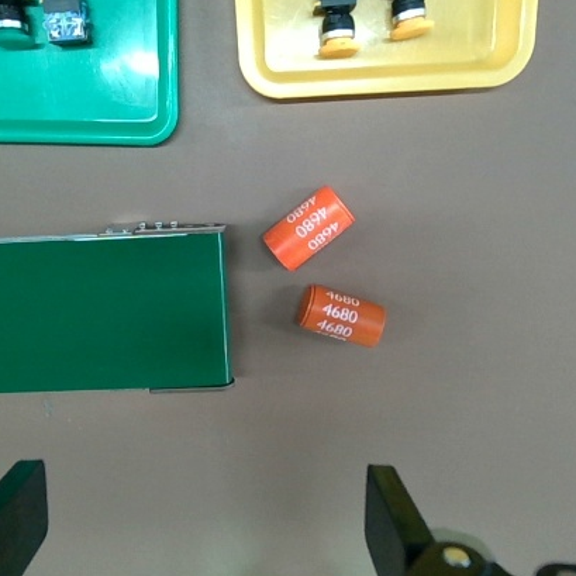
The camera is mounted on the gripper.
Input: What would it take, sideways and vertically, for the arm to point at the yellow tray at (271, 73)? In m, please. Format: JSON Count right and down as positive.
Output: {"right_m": 0.04, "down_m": -0.21}
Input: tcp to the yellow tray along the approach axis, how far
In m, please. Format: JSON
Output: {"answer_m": 0.37}
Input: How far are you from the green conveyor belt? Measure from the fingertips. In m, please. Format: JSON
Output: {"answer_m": 0.41}
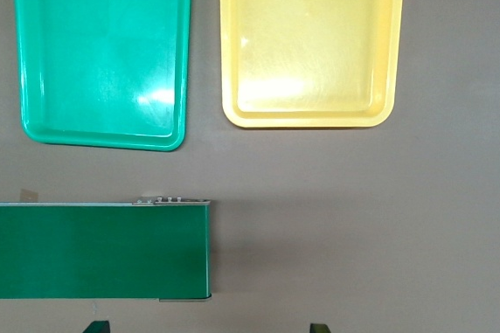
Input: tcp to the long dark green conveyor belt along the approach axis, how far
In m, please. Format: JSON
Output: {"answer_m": 0.35}
